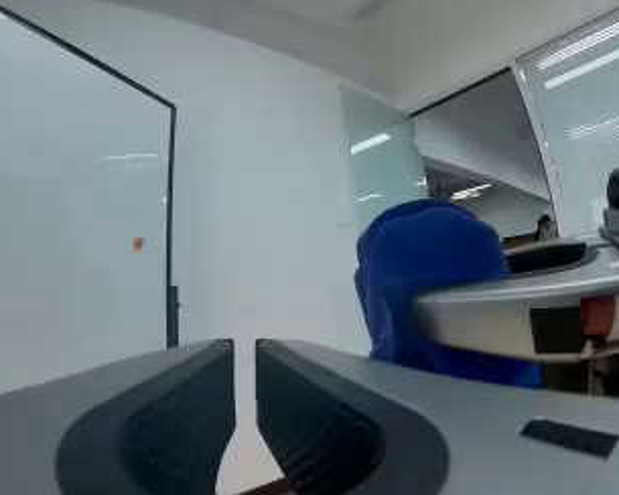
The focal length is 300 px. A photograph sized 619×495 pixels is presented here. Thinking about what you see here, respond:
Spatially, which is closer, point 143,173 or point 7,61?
point 7,61

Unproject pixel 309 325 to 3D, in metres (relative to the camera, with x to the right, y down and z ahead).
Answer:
(0.005, 0.421, 1.665)

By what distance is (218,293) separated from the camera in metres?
1.354

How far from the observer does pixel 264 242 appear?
1527mm

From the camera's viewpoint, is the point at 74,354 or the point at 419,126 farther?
the point at 419,126

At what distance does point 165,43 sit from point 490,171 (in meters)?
2.956

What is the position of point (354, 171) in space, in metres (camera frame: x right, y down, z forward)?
(0.304, -0.497, 1.992)

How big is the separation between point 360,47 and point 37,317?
298.8 cm

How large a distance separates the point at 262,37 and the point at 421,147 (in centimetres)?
161.6

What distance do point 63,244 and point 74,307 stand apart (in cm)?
14.3

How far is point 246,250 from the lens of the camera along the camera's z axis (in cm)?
145.9

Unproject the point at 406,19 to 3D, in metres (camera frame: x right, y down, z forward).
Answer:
(0.975, -2.022, 2.298)

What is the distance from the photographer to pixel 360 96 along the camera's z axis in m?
2.142

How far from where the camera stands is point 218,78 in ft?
4.636

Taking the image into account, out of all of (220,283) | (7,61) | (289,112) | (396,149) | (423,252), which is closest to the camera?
(423,252)

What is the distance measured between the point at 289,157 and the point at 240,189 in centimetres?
38.3

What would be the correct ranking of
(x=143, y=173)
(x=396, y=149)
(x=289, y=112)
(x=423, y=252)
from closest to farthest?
(x=423, y=252), (x=143, y=173), (x=289, y=112), (x=396, y=149)

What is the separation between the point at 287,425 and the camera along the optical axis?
0.313ft

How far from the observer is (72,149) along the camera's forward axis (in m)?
0.544

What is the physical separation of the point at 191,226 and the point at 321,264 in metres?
0.767

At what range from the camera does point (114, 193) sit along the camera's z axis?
0.668 m

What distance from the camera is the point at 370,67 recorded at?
2485 mm

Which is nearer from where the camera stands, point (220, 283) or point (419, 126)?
point (220, 283)
